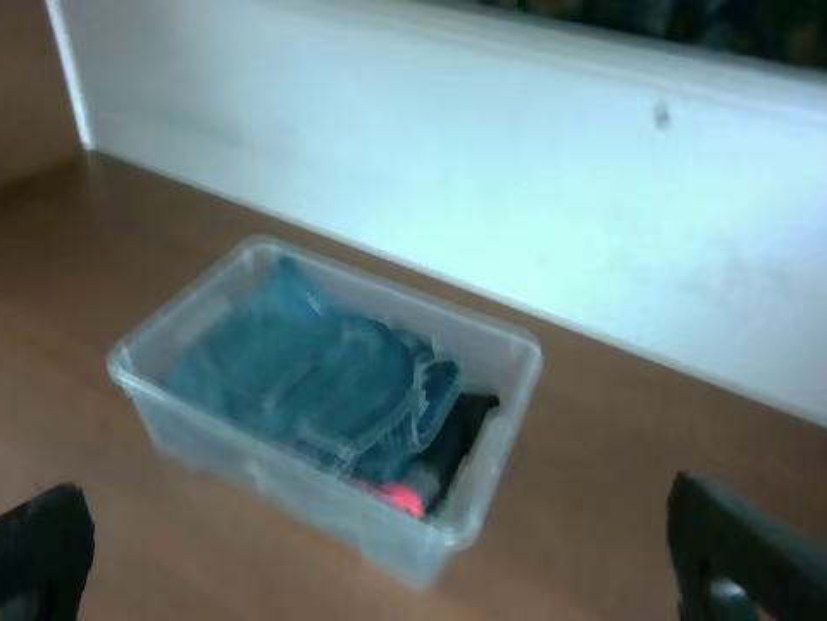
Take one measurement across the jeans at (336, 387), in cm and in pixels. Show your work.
Real size ≈ 27.5 cm
Edge pixels: (223, 321), (430, 442)
Size in the image = √((430 − 223)² + (442 − 321)²) = 240 px
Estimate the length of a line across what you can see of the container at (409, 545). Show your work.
Real size ≈ 39.5 cm
Edge pixels: (171, 301), (501, 475)
Size in the image = √((501 − 171)² + (475 − 301)²) = 373 px
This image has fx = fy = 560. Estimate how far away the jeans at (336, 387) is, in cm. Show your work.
Depth = focal length × real size ÷ size in the image = 560 × 27.5 ÷ 240 = 64.2 cm
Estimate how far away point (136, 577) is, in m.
0.530
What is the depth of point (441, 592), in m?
0.541
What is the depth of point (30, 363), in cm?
72.4
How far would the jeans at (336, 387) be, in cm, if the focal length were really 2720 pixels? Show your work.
Depth = focal length × real size ÷ size in the image = 2720 × 27.5 ÷ 240 = 311.7 cm
